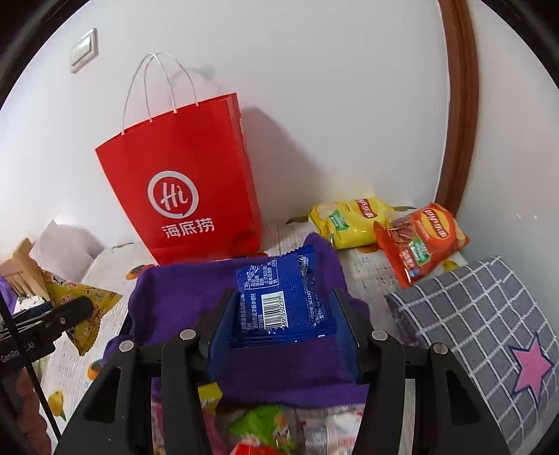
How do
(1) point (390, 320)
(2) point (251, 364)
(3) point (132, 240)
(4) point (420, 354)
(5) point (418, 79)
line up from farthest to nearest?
(3) point (132, 240), (5) point (418, 79), (1) point (390, 320), (2) point (251, 364), (4) point (420, 354)

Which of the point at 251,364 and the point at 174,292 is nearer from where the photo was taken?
the point at 251,364

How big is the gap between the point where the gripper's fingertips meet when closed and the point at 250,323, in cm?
3.4

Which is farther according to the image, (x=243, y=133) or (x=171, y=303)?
(x=243, y=133)

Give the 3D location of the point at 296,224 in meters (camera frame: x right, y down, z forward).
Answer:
(0.026, -0.029, 0.459)

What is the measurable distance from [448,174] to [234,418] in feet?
2.090

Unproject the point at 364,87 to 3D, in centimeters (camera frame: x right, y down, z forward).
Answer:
(15.3, -28.4, 31.2)

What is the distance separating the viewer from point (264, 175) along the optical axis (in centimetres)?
41.7

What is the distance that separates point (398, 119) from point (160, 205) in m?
0.481

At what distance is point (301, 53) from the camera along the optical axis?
268 mm

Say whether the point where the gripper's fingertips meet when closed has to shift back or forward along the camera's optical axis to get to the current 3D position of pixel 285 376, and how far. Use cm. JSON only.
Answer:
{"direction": "forward", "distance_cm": 8.4}

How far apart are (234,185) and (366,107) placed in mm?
294

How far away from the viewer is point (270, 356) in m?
0.235

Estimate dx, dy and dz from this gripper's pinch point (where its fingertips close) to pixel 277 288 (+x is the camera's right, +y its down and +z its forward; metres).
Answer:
(-0.004, -0.010, -0.016)

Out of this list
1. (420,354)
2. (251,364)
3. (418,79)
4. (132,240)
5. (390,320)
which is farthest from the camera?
(132,240)

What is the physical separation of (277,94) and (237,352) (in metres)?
0.408

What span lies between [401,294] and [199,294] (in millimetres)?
307

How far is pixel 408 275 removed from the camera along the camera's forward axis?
11.13 inches

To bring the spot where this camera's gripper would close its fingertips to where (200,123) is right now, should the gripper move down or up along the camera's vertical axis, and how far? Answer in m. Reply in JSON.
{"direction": "up", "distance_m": 0.181}

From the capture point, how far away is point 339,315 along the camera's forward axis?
93 millimetres

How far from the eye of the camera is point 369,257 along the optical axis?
14.20 inches

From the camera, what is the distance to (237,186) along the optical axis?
0.298m

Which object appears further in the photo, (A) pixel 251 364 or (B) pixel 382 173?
(B) pixel 382 173

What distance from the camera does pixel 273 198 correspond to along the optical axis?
1.481ft

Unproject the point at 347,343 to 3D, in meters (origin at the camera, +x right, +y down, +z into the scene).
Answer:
(0.026, 0.042, 0.077)

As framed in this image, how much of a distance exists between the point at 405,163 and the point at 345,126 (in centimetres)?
17.4

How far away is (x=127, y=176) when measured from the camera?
0.255 m
